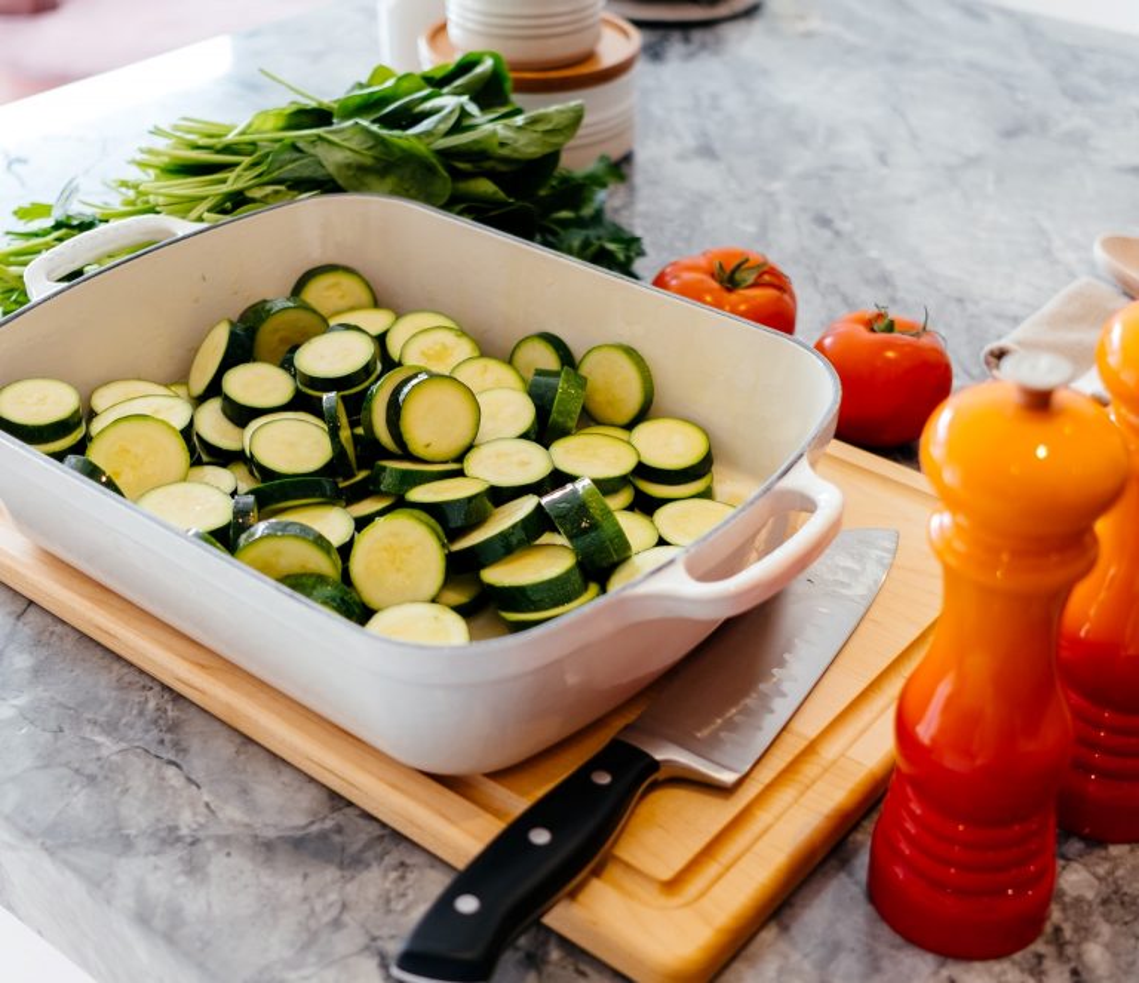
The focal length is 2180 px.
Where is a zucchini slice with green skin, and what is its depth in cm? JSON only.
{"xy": [286, 550], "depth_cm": 89.2}
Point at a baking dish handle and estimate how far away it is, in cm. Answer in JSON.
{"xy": [764, 568], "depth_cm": 80.9}
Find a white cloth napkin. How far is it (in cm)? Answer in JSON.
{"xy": [1065, 331], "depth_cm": 117.3}
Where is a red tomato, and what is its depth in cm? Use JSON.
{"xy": [734, 285], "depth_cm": 119.6}
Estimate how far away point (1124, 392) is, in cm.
76.0
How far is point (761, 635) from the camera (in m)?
0.91
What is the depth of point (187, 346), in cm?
108.9
